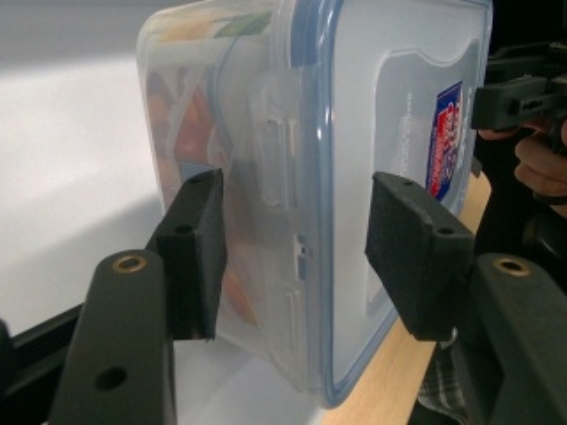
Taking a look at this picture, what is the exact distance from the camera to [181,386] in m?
0.146

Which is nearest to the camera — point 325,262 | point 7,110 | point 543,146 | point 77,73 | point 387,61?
point 325,262

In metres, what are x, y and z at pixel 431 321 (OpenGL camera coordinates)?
(0.033, -0.024, -0.086)

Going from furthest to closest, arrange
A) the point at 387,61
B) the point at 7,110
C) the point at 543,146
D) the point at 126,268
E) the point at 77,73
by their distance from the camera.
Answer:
the point at 543,146 → the point at 77,73 → the point at 7,110 → the point at 387,61 → the point at 126,268

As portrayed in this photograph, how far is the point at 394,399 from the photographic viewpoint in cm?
22.4

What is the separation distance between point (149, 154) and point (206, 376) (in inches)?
4.37

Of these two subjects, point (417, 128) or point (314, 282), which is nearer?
point (314, 282)

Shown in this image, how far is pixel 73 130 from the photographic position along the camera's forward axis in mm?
176

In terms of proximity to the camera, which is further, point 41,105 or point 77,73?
point 77,73

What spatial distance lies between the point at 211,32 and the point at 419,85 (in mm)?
102

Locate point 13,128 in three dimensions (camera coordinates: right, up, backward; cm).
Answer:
(-11.5, 3.6, -16.0)

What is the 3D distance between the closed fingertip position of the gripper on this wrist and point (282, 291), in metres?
0.024

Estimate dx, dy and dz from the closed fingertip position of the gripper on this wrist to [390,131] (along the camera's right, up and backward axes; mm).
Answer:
(36, 34, -42)

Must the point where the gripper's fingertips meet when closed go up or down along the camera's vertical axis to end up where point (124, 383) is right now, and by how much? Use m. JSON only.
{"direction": "down", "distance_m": 0.021}

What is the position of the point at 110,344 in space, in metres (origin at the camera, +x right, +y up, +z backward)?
(-0.026, -0.020, -0.056)

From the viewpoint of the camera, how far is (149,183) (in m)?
0.186

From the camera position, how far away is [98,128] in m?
0.185

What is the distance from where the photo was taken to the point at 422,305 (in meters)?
0.084

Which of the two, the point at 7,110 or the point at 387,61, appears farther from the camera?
the point at 7,110

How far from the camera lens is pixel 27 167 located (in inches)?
6.09

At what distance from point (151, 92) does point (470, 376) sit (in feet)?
0.411

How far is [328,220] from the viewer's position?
10.2 centimetres

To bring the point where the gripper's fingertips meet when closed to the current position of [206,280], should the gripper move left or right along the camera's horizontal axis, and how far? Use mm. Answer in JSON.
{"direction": "left", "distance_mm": 24}

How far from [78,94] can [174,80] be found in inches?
3.71

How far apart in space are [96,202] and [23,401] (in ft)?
0.380

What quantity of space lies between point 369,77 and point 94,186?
0.408ft

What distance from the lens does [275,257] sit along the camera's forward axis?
0.116 meters
